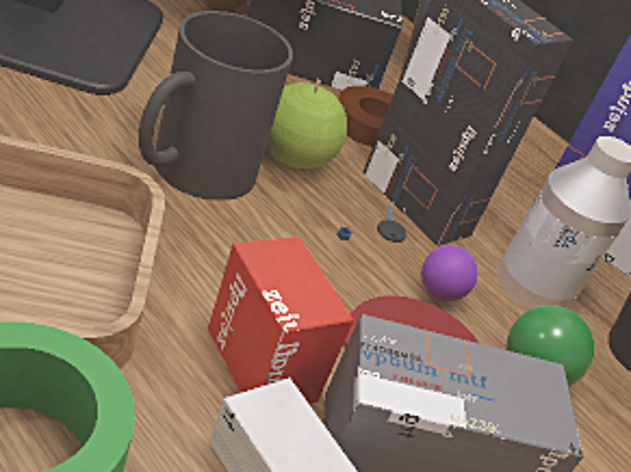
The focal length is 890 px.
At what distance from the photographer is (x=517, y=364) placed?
19.76 inches

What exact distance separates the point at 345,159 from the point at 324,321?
0.291 metres

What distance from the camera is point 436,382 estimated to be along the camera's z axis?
1.551 ft

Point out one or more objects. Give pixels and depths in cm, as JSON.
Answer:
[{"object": "mug", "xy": [215, 105], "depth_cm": 60.6}]

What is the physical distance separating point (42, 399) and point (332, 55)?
460 millimetres

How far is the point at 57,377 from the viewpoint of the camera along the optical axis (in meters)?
0.452

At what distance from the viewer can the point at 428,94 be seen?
66.7 cm

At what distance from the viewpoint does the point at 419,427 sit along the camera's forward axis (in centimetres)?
45.4

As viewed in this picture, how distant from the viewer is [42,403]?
467 millimetres

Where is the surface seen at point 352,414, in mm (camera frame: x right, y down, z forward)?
(19, 92, 453)

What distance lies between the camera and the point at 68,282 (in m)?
0.547

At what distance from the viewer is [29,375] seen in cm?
45.5

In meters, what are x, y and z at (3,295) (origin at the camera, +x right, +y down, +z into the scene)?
(-0.184, 0.036, 0.524)
